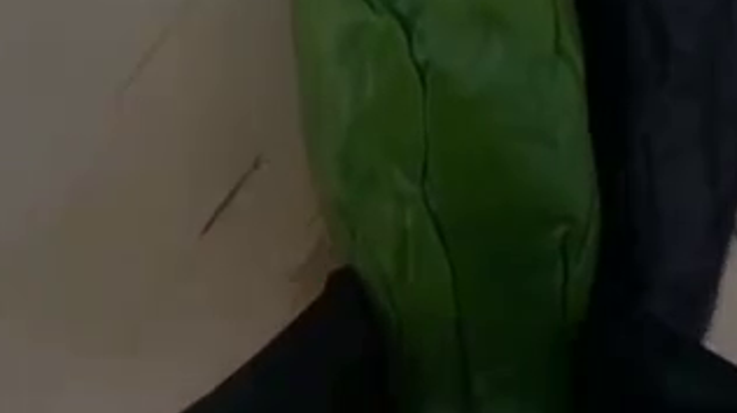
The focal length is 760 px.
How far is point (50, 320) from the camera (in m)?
0.115
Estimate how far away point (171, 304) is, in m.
0.121
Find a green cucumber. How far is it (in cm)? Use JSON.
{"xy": [434, 24], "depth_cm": 8.3}
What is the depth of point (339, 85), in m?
0.087
